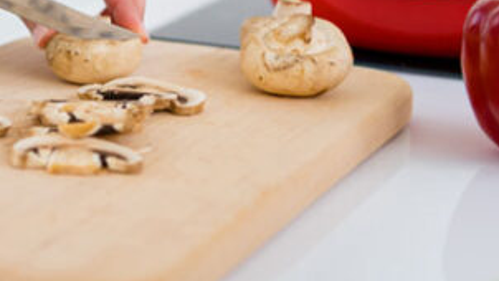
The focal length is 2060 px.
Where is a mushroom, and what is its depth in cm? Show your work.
Pixel: (75, 156)
Opposite edges: (10, 152), (142, 161)
Size in the image = sqrt((142 - 10)**2 + (161 - 152)**2) = 132 px
True size ~ 5.5 cm
Distance from the camera = focal length * true size / size in the image = 2060 * 5.5 / 132 = 85.8 cm
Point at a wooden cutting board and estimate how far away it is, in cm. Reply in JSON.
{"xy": [27, 214], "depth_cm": 81.1}
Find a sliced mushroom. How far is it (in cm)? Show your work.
Pixel: (147, 95)
Opposite edges: (78, 90), (205, 101)
Size in the image = sqrt((205 - 78)**2 + (101 - 90)**2) = 127 px
True size ~ 6.0 cm
Distance from the camera = focal length * true size / size in the image = 2060 * 6.0 / 127 = 97.3 cm
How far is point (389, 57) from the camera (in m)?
1.135
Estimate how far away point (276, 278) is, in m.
0.800
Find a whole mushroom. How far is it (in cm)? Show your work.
Pixel: (293, 52)
Opposite edges: (240, 40), (351, 63)
Size in the image = sqrt((351 - 240)**2 + (63 - 40)**2) = 113 px
True size ~ 5.4 cm
Distance from the camera = focal length * true size / size in the image = 2060 * 5.4 / 113 = 98.4 cm
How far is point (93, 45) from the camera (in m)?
1.019
